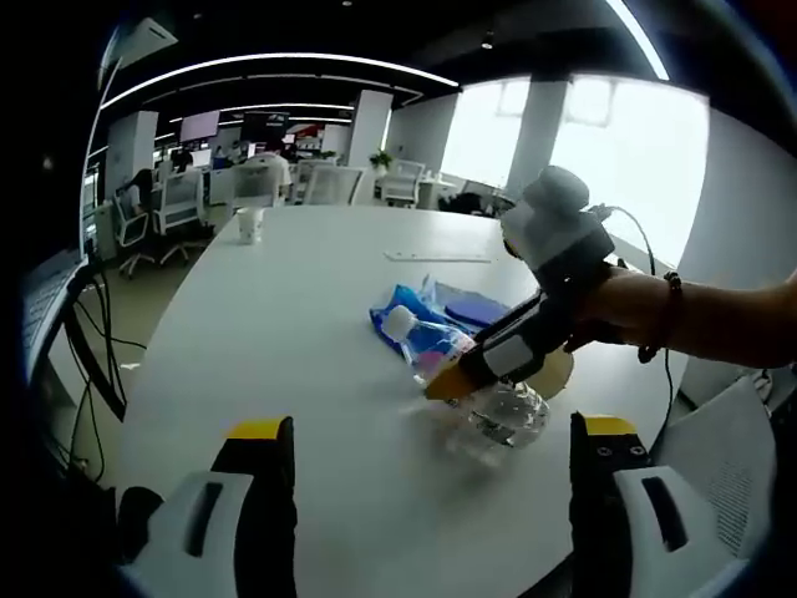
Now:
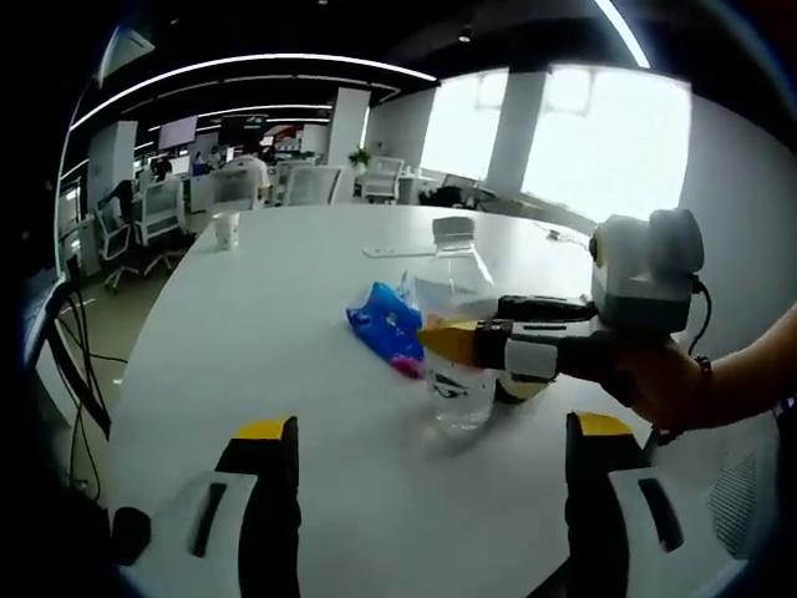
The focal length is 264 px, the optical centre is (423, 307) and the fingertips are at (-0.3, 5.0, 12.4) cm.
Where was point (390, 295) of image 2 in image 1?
[412, 298]
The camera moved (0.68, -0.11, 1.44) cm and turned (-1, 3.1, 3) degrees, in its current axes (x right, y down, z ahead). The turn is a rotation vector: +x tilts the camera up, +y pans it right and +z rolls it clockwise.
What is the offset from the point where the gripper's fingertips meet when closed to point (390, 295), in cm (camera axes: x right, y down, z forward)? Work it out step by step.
Same point in image 1: (412, 298)
Lens distortion: small
Corrected for the turn = (412, 298) rotated by (1, -3.1, -3) degrees = (397, 294)
Parallax in x = 397 - 390 = 7 px, too small to triangulate
Depth ≈ 33.7 cm
Right of the camera ≈ -4.3 cm
Down from the camera ≈ -1.4 cm
From the fingertips = (right, down, depth) - fingertips = (-4.3, -1.4, 33.7) - (-0.3, 5.0, 12.4) = (-4.0, -6.4, 21.3) cm
Between the fingers? no
